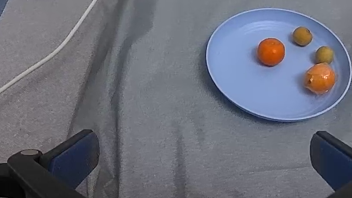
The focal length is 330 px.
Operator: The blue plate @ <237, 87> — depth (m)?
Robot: 0.419 m from the camera.
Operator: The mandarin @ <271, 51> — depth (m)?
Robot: 0.429 m from the camera.
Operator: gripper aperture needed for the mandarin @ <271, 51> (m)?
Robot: My estimate is 0.040 m.
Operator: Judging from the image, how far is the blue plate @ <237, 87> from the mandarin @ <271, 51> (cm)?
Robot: Roughly 6.7 cm in a straight line.
